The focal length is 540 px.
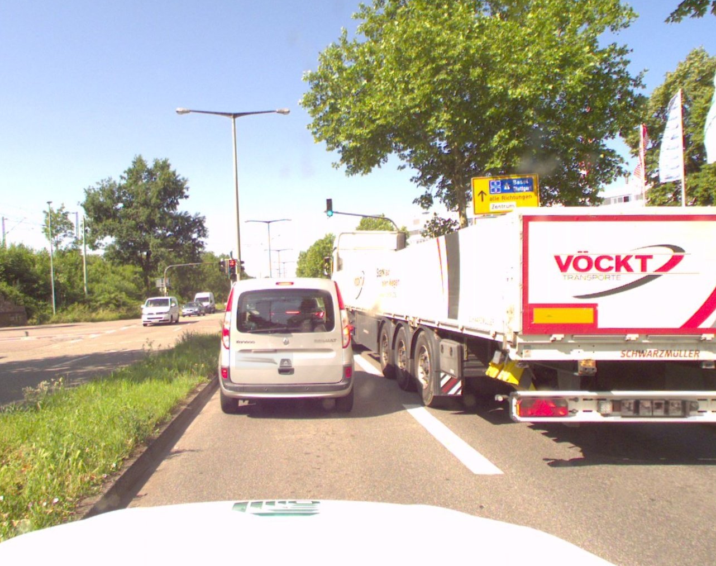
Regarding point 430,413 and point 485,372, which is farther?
point 430,413

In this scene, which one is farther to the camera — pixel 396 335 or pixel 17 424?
pixel 396 335

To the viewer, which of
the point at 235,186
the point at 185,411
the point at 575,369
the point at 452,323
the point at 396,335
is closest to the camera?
the point at 452,323

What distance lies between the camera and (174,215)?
71.4 metres

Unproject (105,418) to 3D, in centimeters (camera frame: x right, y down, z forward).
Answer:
(-260, 137, 520)

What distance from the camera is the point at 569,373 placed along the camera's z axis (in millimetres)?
8104

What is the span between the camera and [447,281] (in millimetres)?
6458

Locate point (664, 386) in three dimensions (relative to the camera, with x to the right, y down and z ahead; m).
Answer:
(3.02, 1.03, 6.03)

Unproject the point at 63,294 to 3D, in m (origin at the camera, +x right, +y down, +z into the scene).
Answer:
(-26.30, 1.02, 44.63)

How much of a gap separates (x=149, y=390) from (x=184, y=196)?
228ft

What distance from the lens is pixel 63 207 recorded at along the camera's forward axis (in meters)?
53.3

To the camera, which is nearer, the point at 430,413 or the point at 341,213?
the point at 430,413

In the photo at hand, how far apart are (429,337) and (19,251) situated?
53.0 m

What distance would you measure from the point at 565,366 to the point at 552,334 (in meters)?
2.64

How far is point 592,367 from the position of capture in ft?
24.8

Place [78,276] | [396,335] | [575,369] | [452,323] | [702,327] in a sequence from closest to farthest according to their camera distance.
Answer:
[702,327]
[452,323]
[575,369]
[396,335]
[78,276]

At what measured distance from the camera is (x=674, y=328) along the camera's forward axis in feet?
16.0

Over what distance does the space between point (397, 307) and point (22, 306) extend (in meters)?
41.9

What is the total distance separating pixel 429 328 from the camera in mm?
7430

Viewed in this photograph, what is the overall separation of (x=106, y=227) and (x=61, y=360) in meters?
56.4

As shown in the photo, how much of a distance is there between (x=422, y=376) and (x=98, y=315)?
44448mm

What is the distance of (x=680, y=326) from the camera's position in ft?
16.0

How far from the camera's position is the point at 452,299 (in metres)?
6.24
